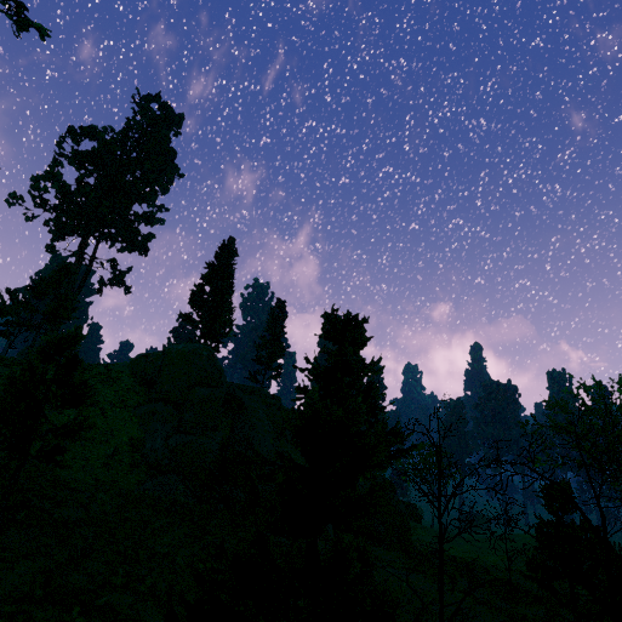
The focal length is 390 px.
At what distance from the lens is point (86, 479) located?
22.1 meters

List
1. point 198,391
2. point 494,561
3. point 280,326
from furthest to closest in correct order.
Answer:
point 280,326, point 494,561, point 198,391

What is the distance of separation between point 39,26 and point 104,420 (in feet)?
79.1

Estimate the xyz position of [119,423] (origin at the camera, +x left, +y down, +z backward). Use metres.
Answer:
(12.10, 7.10, -26.13)

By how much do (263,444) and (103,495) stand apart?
11.9m

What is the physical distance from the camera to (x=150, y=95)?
58444mm

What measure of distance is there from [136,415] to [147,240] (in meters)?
31.0

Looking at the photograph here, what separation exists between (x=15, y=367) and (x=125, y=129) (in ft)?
128

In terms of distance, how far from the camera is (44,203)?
44.0 m

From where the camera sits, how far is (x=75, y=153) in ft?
158

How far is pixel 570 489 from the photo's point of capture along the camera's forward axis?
51.7 feet

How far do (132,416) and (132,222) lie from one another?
30.5m

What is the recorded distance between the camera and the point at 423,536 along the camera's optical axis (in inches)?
1620

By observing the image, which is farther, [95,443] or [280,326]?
[280,326]

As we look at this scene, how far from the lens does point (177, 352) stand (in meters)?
30.3

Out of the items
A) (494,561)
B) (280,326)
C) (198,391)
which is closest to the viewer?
(198,391)

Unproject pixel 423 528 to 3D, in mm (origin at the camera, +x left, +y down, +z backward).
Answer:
(-13284, 25239, -45458)

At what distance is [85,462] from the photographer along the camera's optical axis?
76.1ft

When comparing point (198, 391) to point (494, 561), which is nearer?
point (198, 391)

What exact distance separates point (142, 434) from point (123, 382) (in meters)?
5.20

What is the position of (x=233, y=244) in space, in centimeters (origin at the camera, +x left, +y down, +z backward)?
(875, -775, -4499)

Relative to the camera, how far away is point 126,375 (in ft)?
99.4
